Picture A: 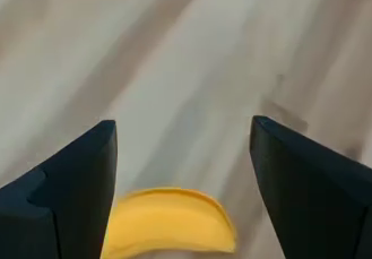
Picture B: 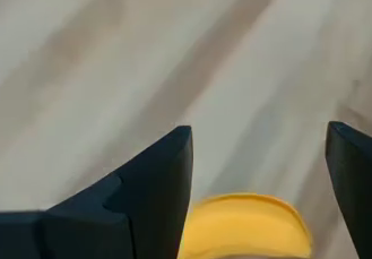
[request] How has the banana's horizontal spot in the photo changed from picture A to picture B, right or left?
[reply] right
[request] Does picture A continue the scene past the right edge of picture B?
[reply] yes
